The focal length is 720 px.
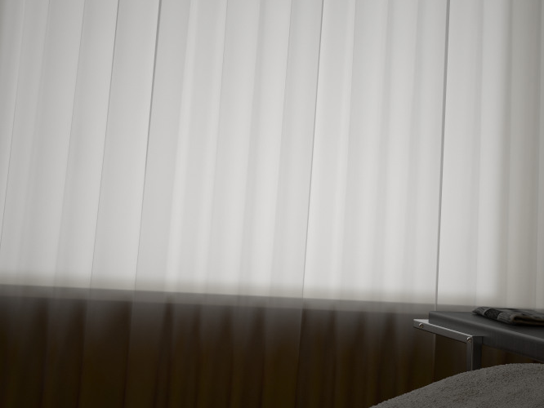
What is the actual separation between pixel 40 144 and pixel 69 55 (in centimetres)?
31

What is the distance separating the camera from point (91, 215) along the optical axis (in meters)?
2.33

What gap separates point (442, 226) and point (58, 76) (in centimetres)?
137

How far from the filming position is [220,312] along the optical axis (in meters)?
2.35

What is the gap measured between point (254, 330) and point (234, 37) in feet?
3.19

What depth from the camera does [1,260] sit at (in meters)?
2.27

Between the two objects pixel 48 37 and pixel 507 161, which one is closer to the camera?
pixel 48 37

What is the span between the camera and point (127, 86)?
7.66ft

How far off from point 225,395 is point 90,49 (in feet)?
3.92

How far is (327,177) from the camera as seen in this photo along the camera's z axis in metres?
2.41

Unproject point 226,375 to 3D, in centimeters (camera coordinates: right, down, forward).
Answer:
(-15, 55, 236)

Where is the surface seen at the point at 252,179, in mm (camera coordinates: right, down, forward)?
(-62, -79, 2348)

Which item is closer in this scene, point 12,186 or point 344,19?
point 12,186

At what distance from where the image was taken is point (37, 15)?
230 centimetres

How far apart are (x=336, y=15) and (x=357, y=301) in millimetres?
972

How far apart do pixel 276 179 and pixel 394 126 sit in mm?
451

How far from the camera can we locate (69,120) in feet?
7.61

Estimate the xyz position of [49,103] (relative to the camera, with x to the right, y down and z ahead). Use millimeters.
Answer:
(-704, -320, 2295)

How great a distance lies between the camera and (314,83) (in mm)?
2401

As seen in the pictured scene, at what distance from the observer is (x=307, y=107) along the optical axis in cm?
240
